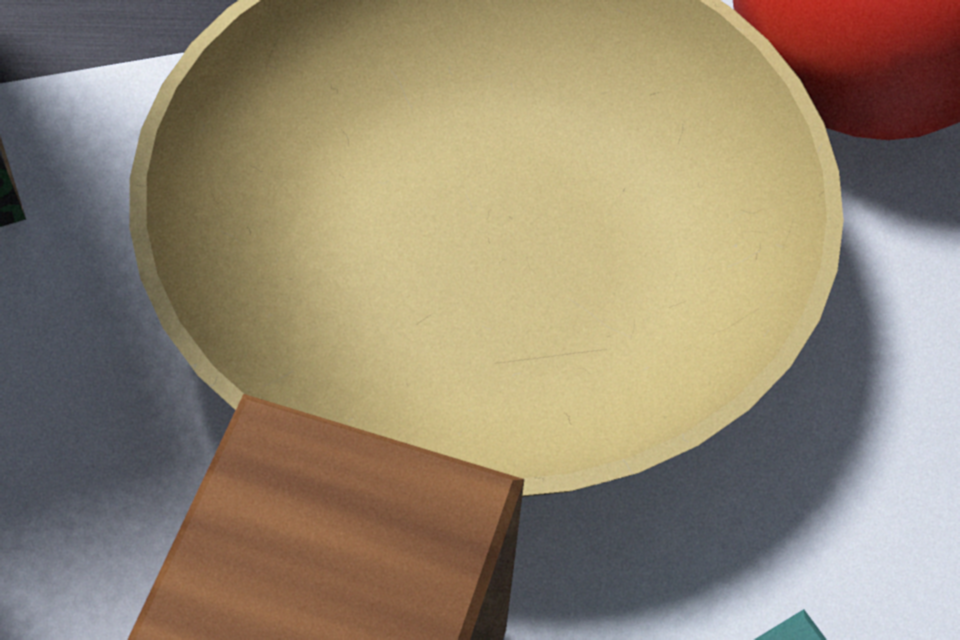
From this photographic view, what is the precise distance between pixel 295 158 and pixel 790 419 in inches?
4.37

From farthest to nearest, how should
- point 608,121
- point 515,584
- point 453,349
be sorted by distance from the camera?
point 608,121 > point 453,349 > point 515,584

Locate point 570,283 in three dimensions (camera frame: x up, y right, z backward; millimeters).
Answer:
(7, 18, -287)

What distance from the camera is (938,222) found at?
0.30 meters

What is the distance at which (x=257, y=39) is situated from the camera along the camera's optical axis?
0.29 meters

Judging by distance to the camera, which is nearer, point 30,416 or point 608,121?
point 30,416

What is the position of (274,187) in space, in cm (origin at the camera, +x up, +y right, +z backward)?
(2.6, -4.1, -29.2)

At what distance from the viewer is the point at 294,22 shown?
0.972 feet

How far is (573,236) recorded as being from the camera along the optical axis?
293mm

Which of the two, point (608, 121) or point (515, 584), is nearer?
point (515, 584)

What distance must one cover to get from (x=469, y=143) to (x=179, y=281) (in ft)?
0.24

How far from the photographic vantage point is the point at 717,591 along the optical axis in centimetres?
25.8

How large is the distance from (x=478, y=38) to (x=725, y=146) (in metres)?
0.06

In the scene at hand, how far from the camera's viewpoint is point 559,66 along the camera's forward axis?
0.31 meters

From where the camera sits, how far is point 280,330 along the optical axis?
10.79 inches

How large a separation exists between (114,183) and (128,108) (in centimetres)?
2.0

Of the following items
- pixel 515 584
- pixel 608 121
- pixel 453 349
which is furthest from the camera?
pixel 608 121

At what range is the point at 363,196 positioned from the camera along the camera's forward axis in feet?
0.97

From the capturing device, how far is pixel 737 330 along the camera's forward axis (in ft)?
0.88

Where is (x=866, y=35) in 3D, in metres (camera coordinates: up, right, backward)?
(0.053, 0.072, -0.272)

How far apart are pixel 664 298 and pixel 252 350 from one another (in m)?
0.08
